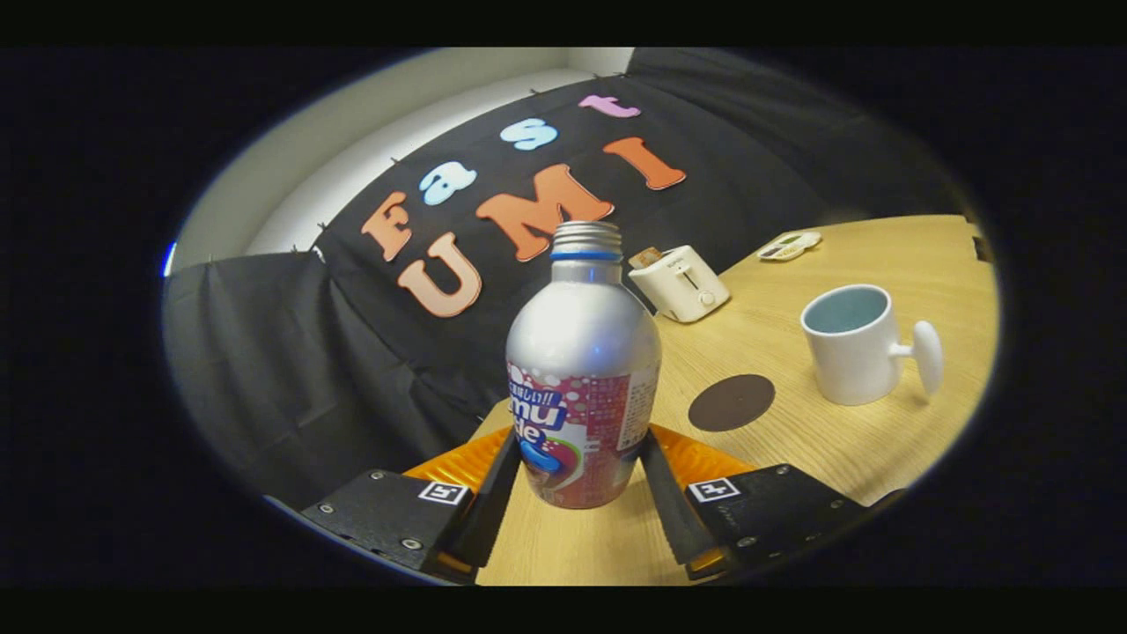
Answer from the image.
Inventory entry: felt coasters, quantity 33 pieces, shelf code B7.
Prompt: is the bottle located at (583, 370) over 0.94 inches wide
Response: Yep

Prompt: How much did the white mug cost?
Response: Can't tell from the photo

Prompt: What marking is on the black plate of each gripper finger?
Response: A black-and-white square marker

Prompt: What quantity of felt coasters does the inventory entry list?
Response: The entry lists 33 pieces.

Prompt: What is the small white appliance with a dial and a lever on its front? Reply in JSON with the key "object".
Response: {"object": "toaster"}

